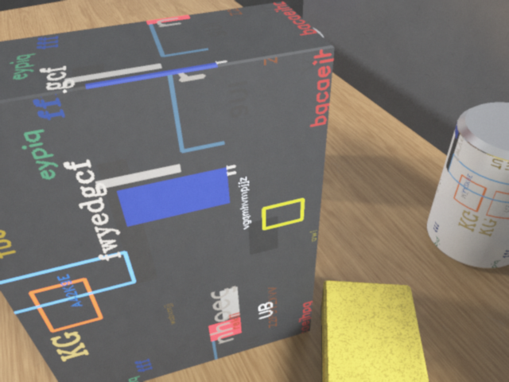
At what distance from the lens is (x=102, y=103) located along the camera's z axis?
17.3cm

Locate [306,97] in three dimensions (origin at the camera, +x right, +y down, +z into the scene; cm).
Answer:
(2.3, -4.1, 19.9)

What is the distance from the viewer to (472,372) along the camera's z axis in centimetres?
29.7

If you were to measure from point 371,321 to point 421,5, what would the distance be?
2.185ft

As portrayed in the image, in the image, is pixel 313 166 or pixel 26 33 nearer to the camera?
pixel 313 166

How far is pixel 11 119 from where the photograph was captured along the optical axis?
166 millimetres

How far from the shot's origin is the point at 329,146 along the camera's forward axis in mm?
493

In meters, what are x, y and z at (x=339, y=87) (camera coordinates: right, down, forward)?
(0.109, -0.133, 0.590)

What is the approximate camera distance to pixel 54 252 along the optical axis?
210mm

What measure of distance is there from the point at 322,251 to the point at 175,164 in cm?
21.1

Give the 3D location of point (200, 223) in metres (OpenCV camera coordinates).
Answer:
(-0.027, 0.016, 0.226)

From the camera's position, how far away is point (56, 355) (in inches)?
10.05

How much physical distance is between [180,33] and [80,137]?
0.065 meters

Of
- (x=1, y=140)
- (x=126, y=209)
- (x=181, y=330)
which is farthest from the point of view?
(x=181, y=330)

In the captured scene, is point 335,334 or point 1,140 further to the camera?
point 335,334

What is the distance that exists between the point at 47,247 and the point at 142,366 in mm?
119

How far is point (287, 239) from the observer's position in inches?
9.99

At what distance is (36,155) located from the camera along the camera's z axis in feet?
0.582

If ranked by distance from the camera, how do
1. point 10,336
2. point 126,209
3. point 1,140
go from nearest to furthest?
point 1,140, point 126,209, point 10,336

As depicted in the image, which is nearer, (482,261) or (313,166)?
(313,166)

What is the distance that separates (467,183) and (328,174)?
15.5 cm

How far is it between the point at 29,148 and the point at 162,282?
102 mm

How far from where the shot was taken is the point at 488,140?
0.303 metres
